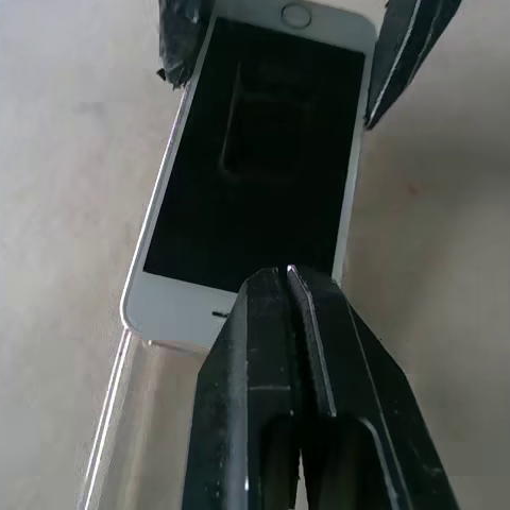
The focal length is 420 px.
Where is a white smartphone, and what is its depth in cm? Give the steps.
Pixel: (255, 186)
Opposite edges: (165, 154), (352, 201)
Size in pixels = sqrt((352 - 165)**2 + (201 - 154)**2) = 193 px
Actual size ~ 5.6 cm
Distance from the camera = focal length * actual size / size in pixels = 420 * 5.6 / 193 = 12.2 cm
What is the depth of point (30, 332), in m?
0.120
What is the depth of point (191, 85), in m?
0.132
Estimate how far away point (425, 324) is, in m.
0.119
